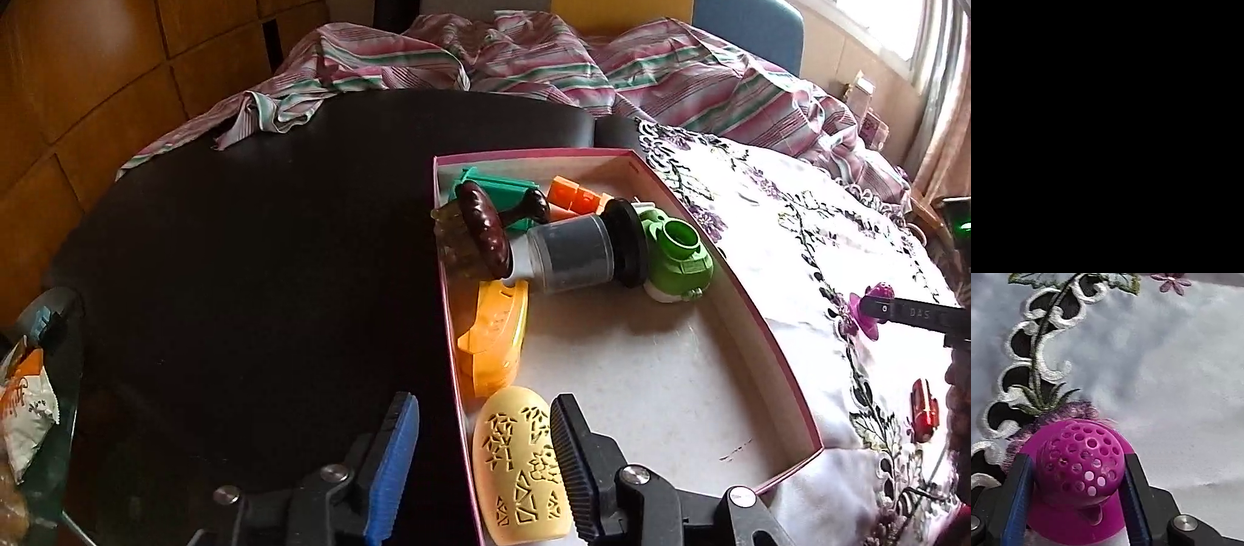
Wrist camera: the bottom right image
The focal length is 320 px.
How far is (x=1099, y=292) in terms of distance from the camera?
210 millimetres

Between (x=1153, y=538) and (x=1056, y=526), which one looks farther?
(x=1056, y=526)

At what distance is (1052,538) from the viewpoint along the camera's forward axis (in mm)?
126

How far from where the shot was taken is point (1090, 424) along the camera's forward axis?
114 millimetres

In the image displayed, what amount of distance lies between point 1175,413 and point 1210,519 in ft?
0.201

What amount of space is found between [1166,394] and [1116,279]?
0.317ft

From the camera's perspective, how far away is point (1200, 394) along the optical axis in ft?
0.596

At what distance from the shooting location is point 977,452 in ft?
0.510

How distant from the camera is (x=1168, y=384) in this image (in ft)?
0.602

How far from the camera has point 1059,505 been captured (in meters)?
0.109

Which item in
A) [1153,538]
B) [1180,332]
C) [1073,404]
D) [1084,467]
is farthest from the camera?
[1180,332]

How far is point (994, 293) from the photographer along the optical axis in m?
0.203

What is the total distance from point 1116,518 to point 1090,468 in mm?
40

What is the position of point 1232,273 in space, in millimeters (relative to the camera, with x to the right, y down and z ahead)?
(103, -105, 226)

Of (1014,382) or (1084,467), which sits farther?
(1014,382)

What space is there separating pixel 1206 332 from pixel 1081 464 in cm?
14.2

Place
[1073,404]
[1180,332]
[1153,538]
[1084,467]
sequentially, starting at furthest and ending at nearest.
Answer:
1. [1180,332]
2. [1073,404]
3. [1084,467]
4. [1153,538]

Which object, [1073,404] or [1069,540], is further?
[1073,404]

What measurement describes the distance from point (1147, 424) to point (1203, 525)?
9.2 cm

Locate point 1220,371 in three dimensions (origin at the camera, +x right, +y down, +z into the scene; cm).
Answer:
(7.1, -2.2, 18.9)

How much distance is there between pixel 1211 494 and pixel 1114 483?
0.075 meters

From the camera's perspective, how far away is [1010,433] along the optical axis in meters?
0.162

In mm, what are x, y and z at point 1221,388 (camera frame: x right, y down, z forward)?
(69, -11, 184)
